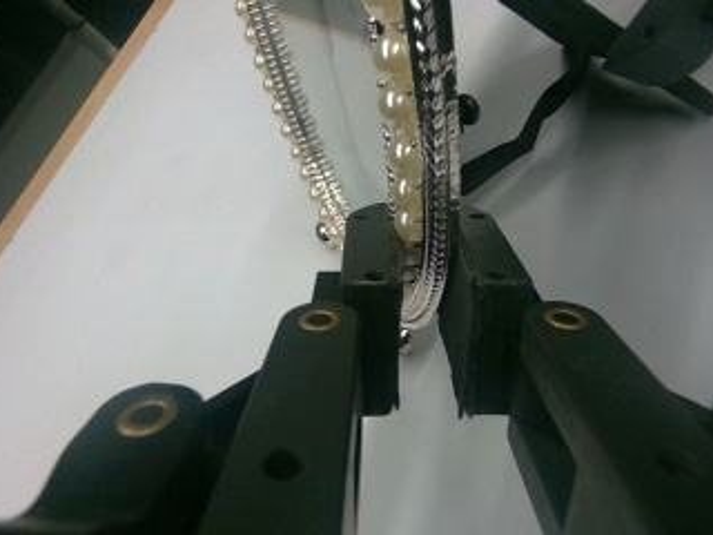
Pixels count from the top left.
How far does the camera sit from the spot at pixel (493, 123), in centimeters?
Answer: 18.4 cm or so.
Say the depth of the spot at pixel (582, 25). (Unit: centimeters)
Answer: The depth is 14.0 cm.
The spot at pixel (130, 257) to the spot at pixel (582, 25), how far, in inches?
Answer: roughly 9.3 in
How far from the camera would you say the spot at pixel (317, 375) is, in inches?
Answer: I'd estimate 2.6 in.
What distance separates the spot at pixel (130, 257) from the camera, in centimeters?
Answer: The camera is 26.7 cm from the spot at pixel (130, 257).
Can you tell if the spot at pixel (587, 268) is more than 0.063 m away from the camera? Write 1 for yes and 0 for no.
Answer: 1
